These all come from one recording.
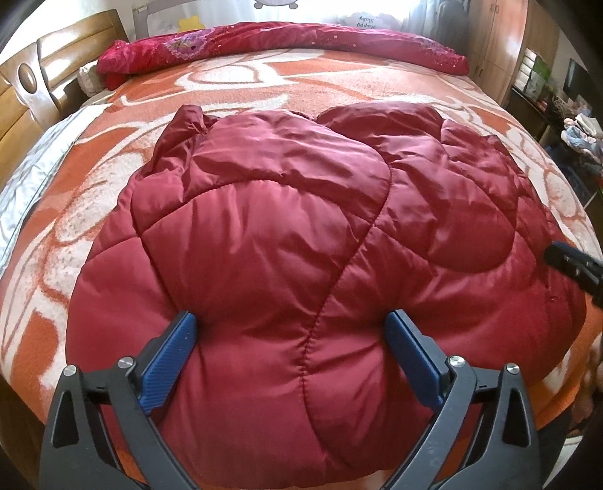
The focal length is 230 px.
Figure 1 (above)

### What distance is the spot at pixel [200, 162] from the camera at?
I'd say 15.1 cm.

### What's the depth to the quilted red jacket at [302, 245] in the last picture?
Roughly 10.3 cm from the viewpoint.

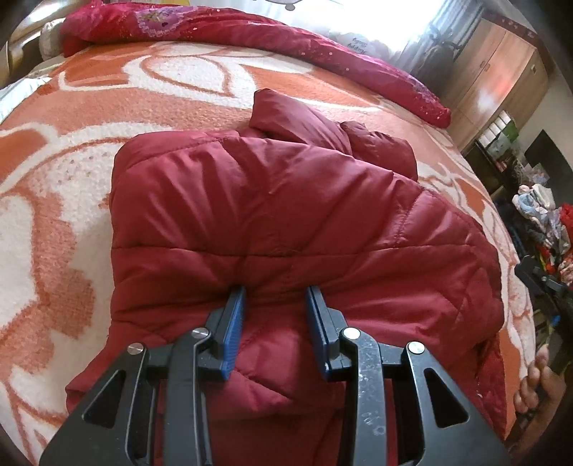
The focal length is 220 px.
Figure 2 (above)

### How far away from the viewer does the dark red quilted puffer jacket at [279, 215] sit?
It's about 10.7 cm away.

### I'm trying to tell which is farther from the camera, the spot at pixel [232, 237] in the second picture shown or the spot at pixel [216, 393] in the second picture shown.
The spot at pixel [232, 237] in the second picture shown, it's more distant.

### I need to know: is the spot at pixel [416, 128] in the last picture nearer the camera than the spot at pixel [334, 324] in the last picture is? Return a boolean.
False

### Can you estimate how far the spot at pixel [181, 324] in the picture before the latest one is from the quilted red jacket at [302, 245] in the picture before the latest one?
approx 6.6 cm

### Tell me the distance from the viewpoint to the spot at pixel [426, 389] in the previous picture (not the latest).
Around 6.3 cm.

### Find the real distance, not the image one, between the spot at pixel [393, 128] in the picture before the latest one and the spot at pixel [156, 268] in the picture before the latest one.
~20.6 cm

